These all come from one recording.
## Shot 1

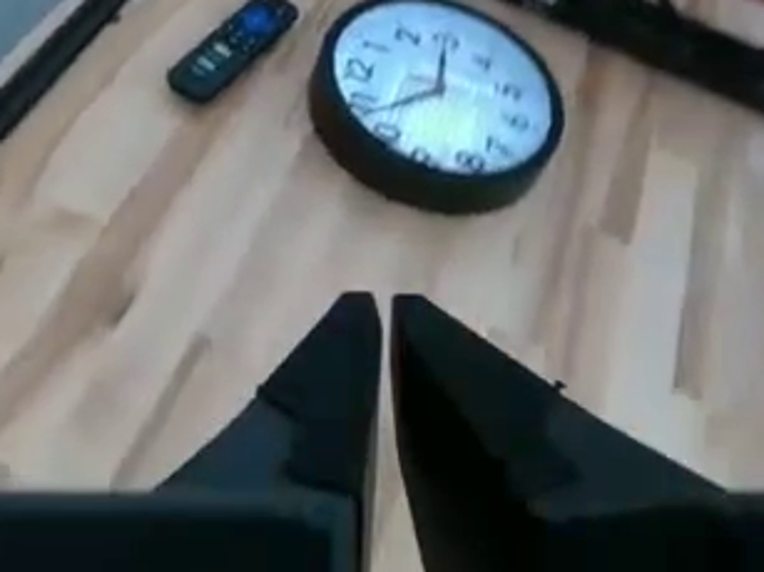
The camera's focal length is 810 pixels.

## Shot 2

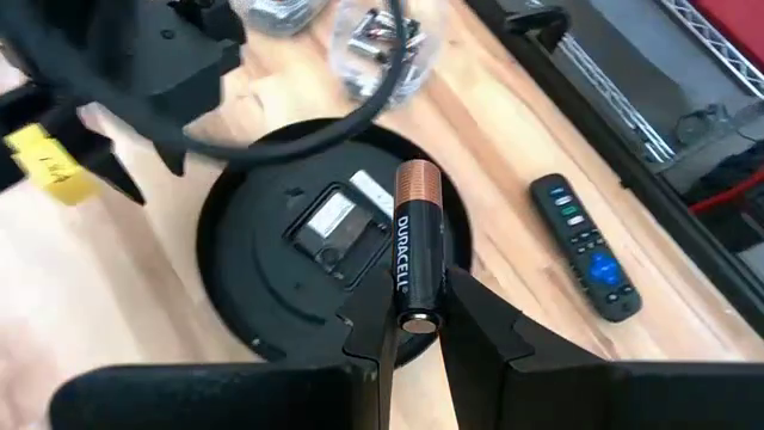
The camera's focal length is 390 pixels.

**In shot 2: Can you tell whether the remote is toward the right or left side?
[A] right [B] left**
[A]

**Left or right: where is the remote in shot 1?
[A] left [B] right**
[A]

